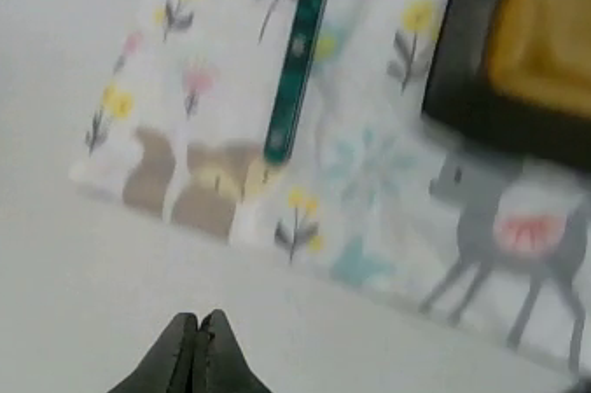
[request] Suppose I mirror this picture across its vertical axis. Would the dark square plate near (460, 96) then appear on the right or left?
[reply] Left
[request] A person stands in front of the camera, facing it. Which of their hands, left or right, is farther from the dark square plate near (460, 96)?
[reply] Right
